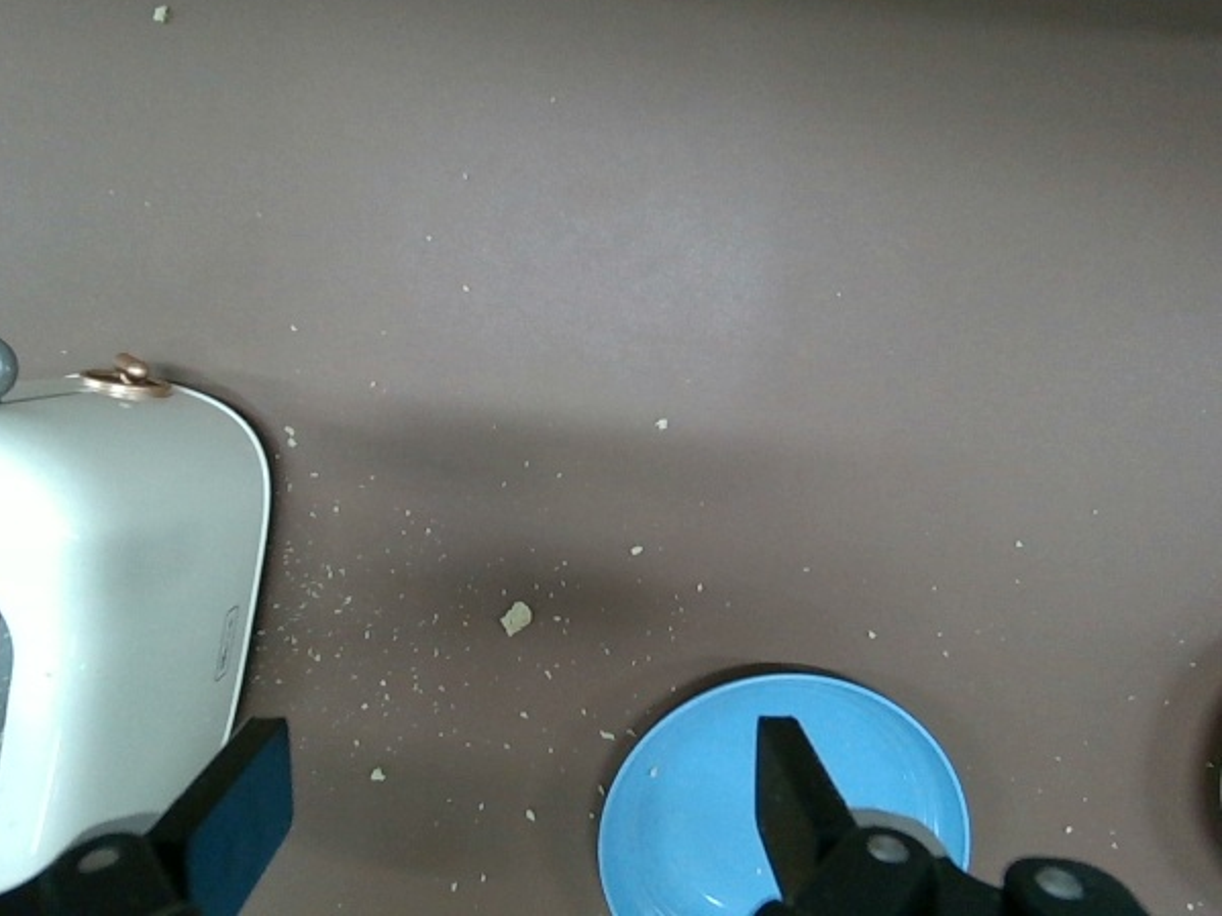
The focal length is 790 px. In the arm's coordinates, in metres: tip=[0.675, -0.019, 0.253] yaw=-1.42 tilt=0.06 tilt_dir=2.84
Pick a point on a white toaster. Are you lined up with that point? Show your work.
White toaster: pixel (100, 590)
Spot straight below the gripper: (569, 482)
Gap right in the image ≈ -0.162 m
Gap up in the image ≈ -0.006 m
Image right, in the arm's axes = (cos(yaw), sin(yaw)) = (cos(-1.42), sin(-1.42)) = (0.150, -0.989)
Image up, in the arm's axes = (-sin(yaw), cos(yaw)) = (0.989, 0.150)
Move = gap right · image right + gap up · image up = -0.162 · (0.150, -0.989) + (-0.006) · (0.989, 0.150) = (-0.030, 0.159) m
Target = tip + move = (0.675, -0.019) + (-0.030, 0.159) = (0.645, 0.140) m
Distance to move = √((-0.030)² + 0.159²) = 0.162 m
Lined up (within 0.02 m)? 0.162 ≥ 0.02, so no
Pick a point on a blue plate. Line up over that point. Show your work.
Blue plate: pixel (690, 812)
Spot straight below the gripper: (569, 482)
Gap right in the image ≈ 0.064 m
Gap up in the image ≈ -0.187 m
Image right, in the arm's axes = (cos(yaw), sin(yaw)) = (cos(-1.42), sin(-1.42)) = (0.150, -0.989)
Image up, in the arm's axes = (-sin(yaw), cos(yaw)) = (0.989, 0.150)
Move = gap right · image right + gap up · image up = 0.064 · (0.150, -0.989) + (-0.187) · (0.989, 0.150) = (-0.175, -0.091) m
Target = tip + move = (0.675, -0.019) + (-0.175, -0.091) = (0.500, -0.110) m
Distance to move = √((-0.175)² + (-0.091)²) = 0.197 m
Already lined up (within 0.02 m)? 0.197 ≥ 0.02, so no
